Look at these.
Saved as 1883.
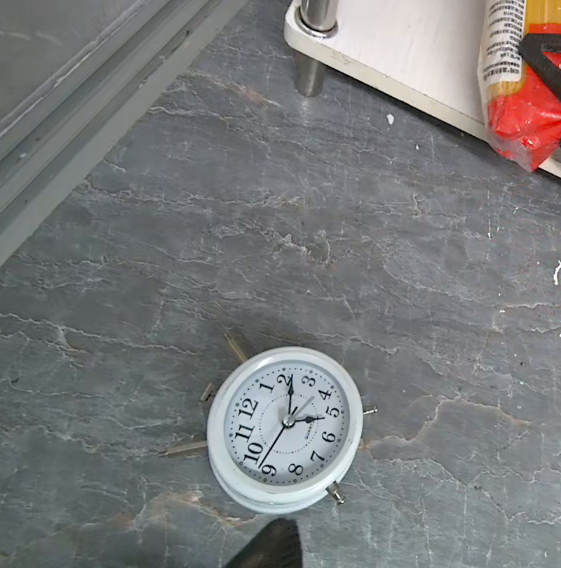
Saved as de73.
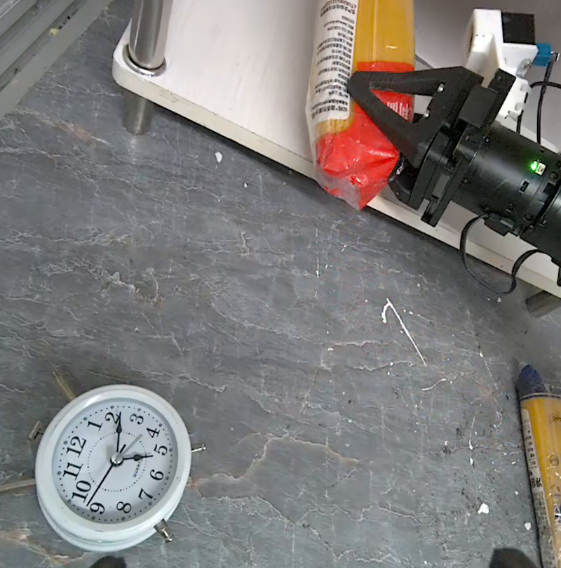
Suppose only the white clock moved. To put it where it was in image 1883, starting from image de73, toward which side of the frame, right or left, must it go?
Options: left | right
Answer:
right
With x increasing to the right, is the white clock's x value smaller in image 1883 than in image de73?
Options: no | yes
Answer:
no
